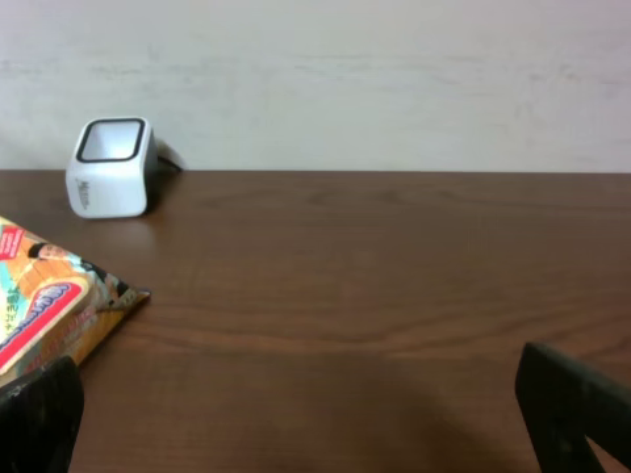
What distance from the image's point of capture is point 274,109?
0.558 m

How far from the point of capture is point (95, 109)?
0.557 meters

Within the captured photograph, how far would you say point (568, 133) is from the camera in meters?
0.577

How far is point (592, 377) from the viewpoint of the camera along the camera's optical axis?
0.076 m

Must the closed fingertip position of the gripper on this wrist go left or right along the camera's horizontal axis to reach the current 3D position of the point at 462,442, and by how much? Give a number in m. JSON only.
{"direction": "right", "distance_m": 0.093}

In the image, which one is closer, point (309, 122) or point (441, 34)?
point (441, 34)

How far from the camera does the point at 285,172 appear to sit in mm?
597

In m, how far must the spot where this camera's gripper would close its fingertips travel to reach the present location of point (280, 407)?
0.198

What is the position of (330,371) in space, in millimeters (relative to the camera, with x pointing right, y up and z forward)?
(10, -95, 302)

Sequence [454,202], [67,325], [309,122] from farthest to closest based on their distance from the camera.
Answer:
[309,122]
[454,202]
[67,325]

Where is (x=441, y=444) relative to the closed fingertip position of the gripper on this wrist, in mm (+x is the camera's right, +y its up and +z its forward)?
(80, -89, 163)

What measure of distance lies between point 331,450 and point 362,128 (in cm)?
42.3

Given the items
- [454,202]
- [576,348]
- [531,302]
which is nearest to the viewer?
[576,348]

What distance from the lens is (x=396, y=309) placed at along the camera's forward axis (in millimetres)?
359

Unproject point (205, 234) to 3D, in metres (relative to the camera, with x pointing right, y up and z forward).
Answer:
(-0.119, 0.002, 0.457)

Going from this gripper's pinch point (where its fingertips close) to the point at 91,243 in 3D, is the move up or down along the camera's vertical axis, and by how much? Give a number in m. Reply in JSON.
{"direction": "up", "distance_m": 0.027}

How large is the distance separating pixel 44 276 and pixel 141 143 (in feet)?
0.776

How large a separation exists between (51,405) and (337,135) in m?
0.533

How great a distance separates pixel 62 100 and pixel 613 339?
0.660m

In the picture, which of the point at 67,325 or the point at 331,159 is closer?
the point at 67,325

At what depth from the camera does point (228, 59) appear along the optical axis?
525 millimetres

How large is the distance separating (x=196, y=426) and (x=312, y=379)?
3.23 inches

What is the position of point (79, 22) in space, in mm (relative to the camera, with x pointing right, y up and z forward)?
(-289, 262, 501)

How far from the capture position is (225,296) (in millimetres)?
369

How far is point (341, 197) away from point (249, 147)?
0.505ft

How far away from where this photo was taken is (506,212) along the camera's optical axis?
505mm

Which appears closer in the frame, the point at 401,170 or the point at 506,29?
the point at 506,29
